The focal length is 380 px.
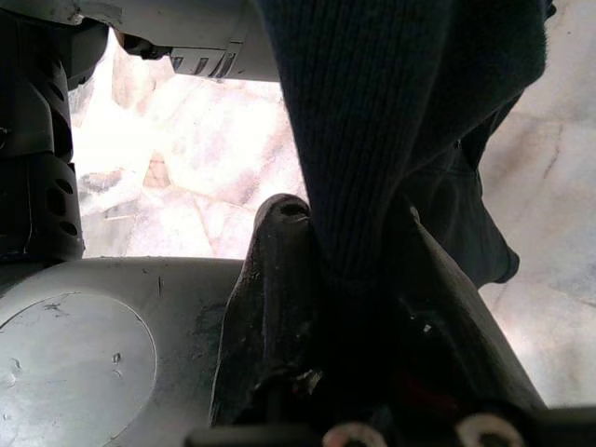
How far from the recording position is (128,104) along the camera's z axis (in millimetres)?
1061

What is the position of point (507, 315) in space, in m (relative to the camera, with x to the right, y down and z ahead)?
(0.341, 0.154, 0.620)

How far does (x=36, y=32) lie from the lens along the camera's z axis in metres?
0.214

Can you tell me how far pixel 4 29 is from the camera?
199 mm

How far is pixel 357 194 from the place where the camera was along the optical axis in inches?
2.26

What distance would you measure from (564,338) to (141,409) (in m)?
0.653

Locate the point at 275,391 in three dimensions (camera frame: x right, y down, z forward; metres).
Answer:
(-0.005, 0.032, 0.072)

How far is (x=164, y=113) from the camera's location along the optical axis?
39.36 inches

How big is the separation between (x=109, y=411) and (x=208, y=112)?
0.891 meters

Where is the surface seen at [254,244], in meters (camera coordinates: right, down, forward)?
(-0.008, 0.004, 0.070)

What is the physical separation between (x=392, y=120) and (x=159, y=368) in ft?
0.430

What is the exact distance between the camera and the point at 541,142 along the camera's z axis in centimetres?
65.4

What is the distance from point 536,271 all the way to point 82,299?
2.187 ft

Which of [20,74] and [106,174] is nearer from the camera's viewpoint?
[20,74]

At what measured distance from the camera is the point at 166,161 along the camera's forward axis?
965mm

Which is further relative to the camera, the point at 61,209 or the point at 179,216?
the point at 179,216

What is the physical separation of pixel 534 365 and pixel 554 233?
0.699 ft

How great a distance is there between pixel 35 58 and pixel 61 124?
36 millimetres

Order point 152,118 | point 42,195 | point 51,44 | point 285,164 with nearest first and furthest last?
1. point 42,195
2. point 51,44
3. point 285,164
4. point 152,118

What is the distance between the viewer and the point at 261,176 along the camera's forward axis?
2.804 ft

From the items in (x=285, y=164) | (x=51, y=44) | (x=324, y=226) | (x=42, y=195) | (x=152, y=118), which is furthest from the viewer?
(x=152, y=118)

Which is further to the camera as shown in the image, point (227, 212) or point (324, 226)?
point (227, 212)

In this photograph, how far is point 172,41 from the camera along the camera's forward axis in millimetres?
252
